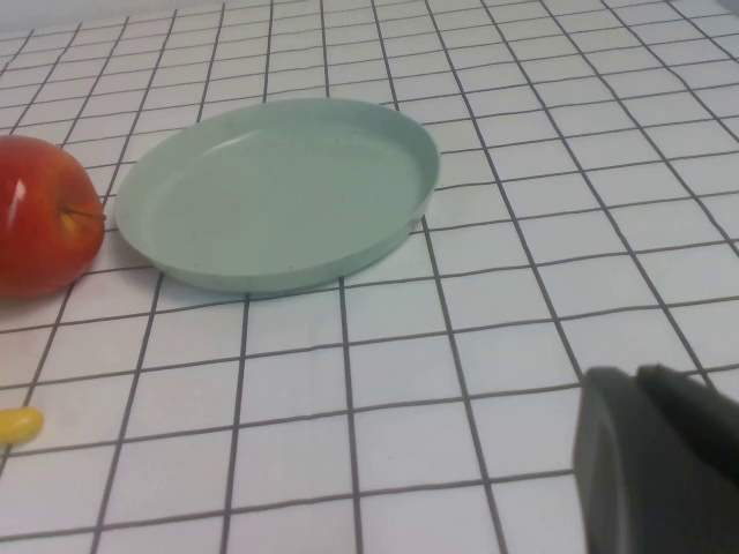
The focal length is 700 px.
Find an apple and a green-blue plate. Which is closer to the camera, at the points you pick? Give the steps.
Apple: pixel (40, 214), depth ≈ 34.3 cm
Green-blue plate: pixel (277, 191), depth ≈ 43.2 cm
Comparison: 34.3 < 43.2
Answer: apple
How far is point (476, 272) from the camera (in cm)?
36.4
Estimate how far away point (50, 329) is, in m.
0.362
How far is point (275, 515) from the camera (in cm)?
27.2
